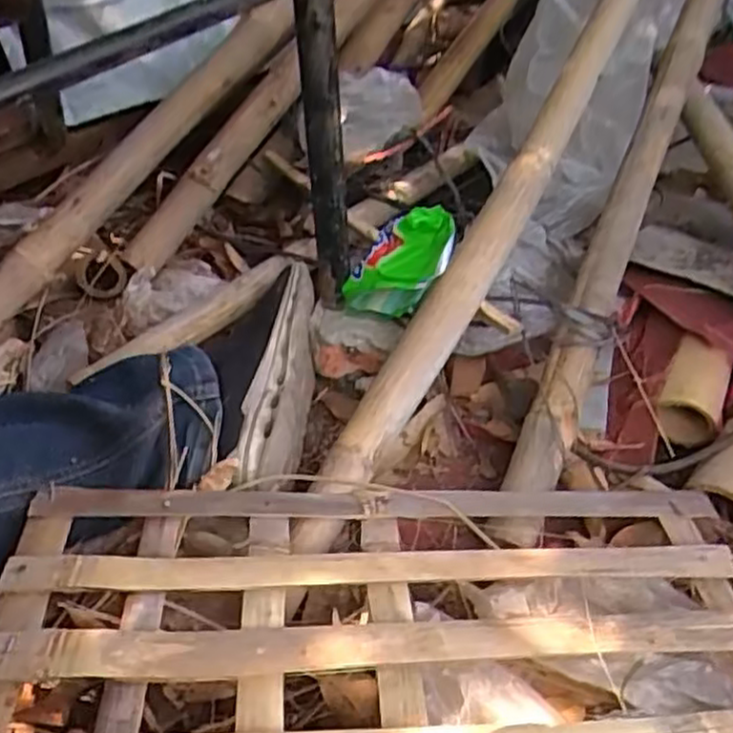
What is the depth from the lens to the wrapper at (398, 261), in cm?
73.3
